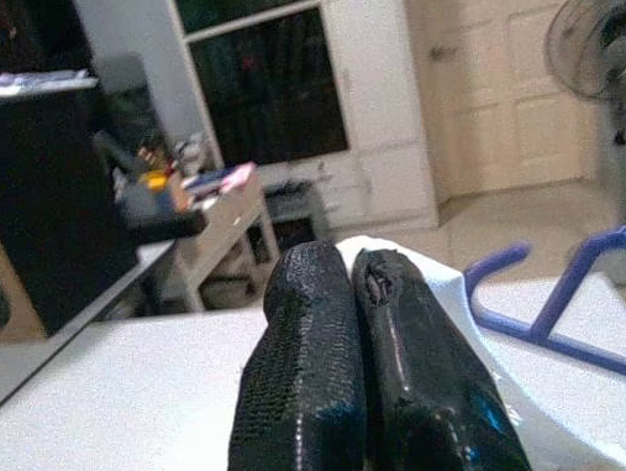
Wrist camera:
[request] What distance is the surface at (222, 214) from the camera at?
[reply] 46.8 inches
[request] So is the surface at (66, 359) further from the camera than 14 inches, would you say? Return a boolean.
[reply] True
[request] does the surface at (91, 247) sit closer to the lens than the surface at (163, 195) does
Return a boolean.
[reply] True
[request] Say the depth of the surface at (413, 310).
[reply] 2.8 inches
